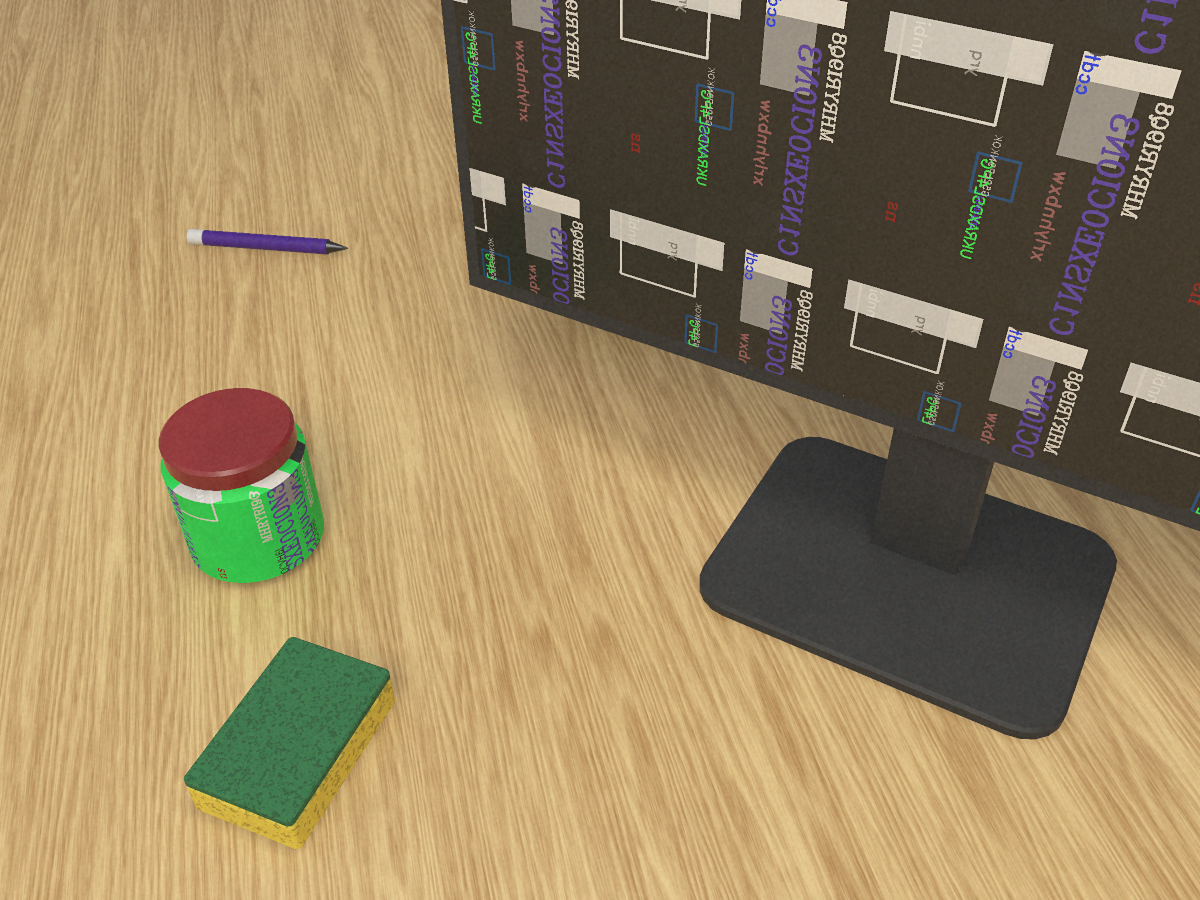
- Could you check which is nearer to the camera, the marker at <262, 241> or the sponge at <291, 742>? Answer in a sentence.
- The sponge is closer to the camera.
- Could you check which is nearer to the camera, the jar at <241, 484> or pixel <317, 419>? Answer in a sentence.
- The jar at <241, 484> is closer to the camera.
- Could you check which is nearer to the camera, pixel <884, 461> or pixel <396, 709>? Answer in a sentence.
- Pixel <396, 709> is closer to the camera.
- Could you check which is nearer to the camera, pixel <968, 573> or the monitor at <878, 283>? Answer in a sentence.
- The monitor at <878, 283> is closer to the camera.
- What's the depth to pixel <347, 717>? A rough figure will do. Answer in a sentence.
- It's 25 inches away.
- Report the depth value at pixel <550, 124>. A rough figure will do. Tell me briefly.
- 26 inches or so.
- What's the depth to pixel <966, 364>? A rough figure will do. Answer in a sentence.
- It's about 24 inches away.
